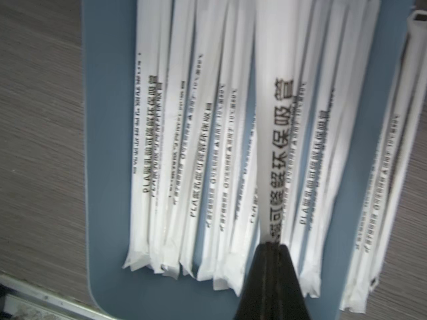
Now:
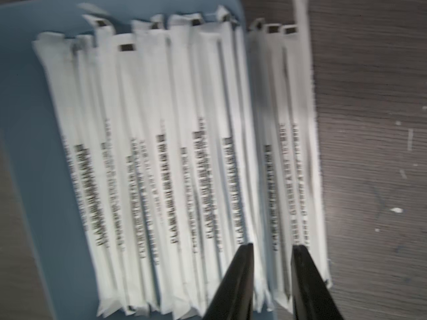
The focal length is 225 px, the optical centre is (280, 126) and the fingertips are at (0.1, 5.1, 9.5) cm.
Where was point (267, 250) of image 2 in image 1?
[328, 234]
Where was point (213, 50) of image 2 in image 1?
[339, 14]
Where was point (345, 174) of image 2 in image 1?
[426, 178]
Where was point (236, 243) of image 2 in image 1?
[298, 223]
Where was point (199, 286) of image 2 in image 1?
[244, 259]
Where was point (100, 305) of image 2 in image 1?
[128, 257]
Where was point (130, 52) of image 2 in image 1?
out of view
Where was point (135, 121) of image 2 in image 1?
[230, 66]
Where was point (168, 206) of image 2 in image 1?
[240, 167]
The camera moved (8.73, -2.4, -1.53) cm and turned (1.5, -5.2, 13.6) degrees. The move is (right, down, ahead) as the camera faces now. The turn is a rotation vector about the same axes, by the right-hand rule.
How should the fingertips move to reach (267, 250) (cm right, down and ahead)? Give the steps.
In image 1: (328, 234)
Lens distortion: small
Without the rotation = (328, 234) rotated by (-1.5, 5.2, -13.6) degrees = (376, 227)
Parallax in x = 376 − 267 = 109 px
Pixels from centre = 376 − 280 = 96 px
Depth = (focal length × move right − pixels from centre × move ahead) / parallax = (225 × 8.73 − 96 × (-1.53)) / 109 = (1964.25 − (-146.88)) / 109 = 2111.13 / 109 = 19.4 cm
Right of the camera ≈ -1.1 cm
Down from the camera ≈ 10.0 cm
Offset = (right, down, depth) − fingertips = (-1.1, 10.0, 19.4) − (0.1, 5.1, 9.5) = (-1.2, 4.9, 9.9) cm
Would the fingertips close on that exact spot? no
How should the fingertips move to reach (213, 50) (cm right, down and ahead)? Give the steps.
In image 1: (339, 14)
Lens distortion: small
Without the rotation = (339, 14) rotated by (-1.5, 5.2, -13.6) degrees = (332, 6)
Parallax in x = 332 − 213 = 119 px
Pixels from centre = 332 − 280 = 52 px
Depth = (focal length × move right − pixels from centre × move ahead) / parallax = (225 × 8.73 − 52 × (-1.53)) / 119 = (1964.25 − (-79.56)) / 119 = 2043.81 / 119 = 17.2 cm
Right of the camera ≈ -5.1 cm
Down from the camera ≈ -5.4 cm
Offset = (right, down, depth) − fingertips = (-5.1, -5.4, 17.2) − (0.1, 5.1, 9.5) = (-5.2, -10.5, 7.7) cm
Would the fingertips close on that exact spot? no
